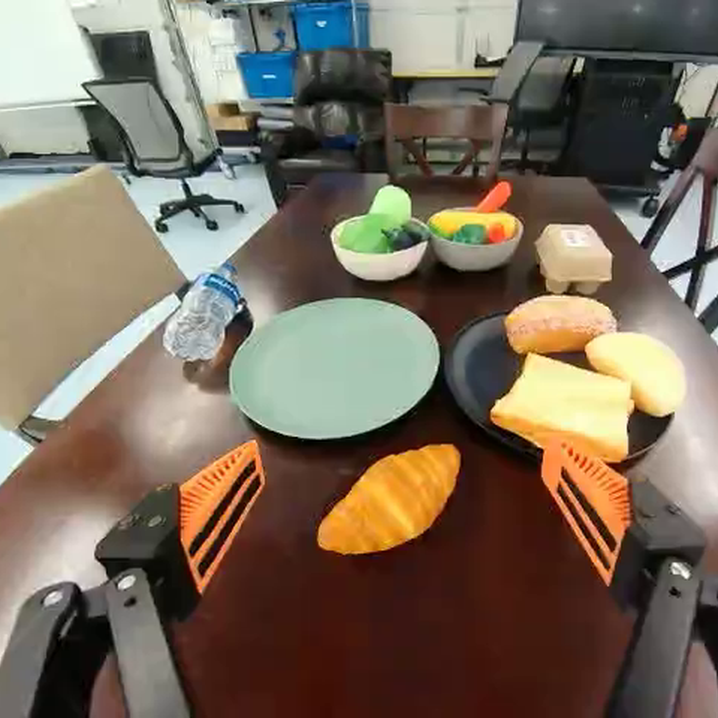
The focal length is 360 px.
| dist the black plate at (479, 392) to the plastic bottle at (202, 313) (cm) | 35.8 |
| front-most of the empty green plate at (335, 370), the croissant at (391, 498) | croissant |
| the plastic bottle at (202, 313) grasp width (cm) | 6.4 |
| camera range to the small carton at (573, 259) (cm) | 53.4 |
